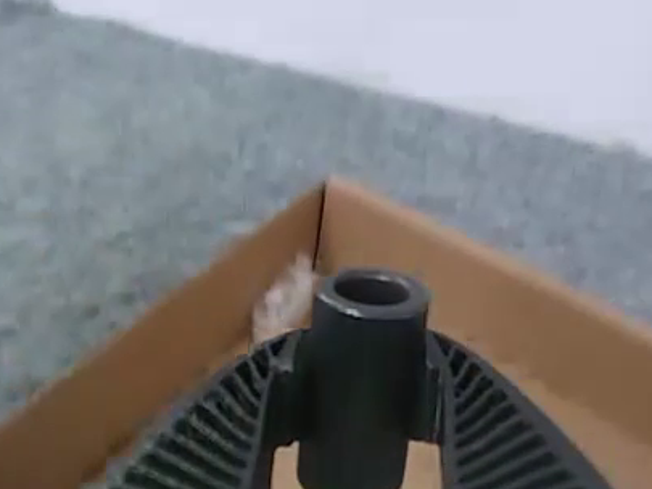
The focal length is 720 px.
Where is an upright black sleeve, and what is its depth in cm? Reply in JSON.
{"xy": [363, 377], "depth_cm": 11.0}
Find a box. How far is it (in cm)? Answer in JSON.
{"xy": [583, 361], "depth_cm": 22.8}
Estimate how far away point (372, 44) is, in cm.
41.7
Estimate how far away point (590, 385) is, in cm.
23.2
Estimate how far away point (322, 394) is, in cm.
11.3
